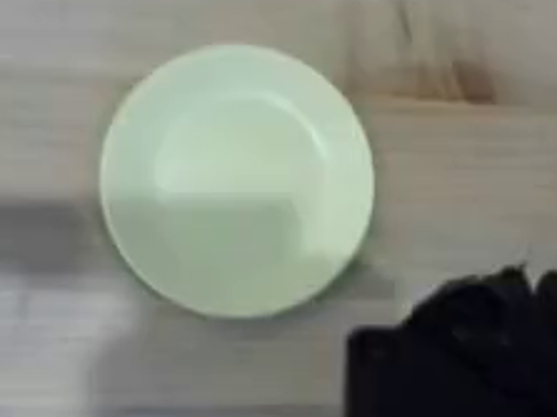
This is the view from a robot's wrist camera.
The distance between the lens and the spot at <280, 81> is 39.3 cm.
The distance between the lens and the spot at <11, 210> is 37.1 cm.
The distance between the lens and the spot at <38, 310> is 37.1 cm.
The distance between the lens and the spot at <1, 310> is 36.8 cm.
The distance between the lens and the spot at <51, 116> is 37.7 cm.
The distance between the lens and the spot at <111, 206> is 37.7 cm.
